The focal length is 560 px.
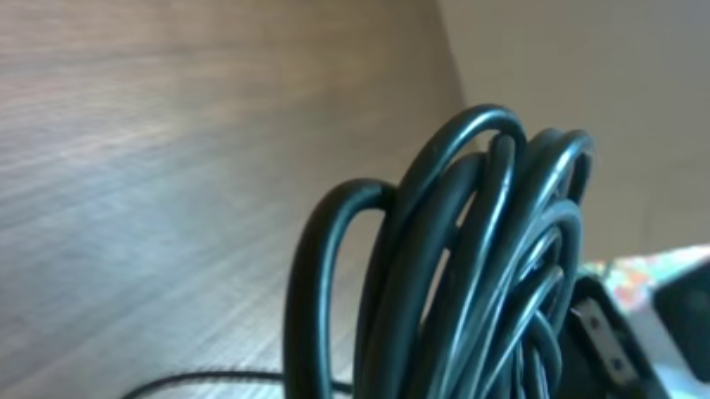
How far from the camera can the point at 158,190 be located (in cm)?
33.8

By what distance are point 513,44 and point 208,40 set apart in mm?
552

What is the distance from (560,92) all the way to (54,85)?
69.7 centimetres

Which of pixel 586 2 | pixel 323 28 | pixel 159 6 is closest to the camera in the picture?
pixel 159 6

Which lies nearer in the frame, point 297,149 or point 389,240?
point 389,240

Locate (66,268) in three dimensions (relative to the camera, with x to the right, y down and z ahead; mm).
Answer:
(-140, 34, 281)

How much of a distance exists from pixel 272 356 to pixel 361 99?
0.288 m

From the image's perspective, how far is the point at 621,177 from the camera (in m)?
0.812

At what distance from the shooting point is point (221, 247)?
37.2cm

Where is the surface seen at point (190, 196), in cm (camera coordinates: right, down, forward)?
(-10.1, -0.2, 35.7)

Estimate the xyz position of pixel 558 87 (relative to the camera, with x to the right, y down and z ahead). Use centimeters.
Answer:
(30.0, -16.5, 81.3)

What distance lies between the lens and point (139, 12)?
35.0 centimetres

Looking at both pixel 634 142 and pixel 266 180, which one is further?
pixel 634 142

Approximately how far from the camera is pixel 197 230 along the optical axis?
358 mm

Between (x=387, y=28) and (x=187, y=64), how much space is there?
34.0cm

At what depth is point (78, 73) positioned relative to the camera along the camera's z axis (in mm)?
308

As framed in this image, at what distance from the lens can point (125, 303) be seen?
0.304 m

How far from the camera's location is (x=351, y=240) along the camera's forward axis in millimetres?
510

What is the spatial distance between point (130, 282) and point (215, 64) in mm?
166

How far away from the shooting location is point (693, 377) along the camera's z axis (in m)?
0.204

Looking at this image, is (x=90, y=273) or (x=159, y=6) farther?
(x=159, y=6)

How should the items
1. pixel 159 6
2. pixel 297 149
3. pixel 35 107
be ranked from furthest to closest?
pixel 297 149 → pixel 159 6 → pixel 35 107

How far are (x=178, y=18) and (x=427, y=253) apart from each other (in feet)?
1.116
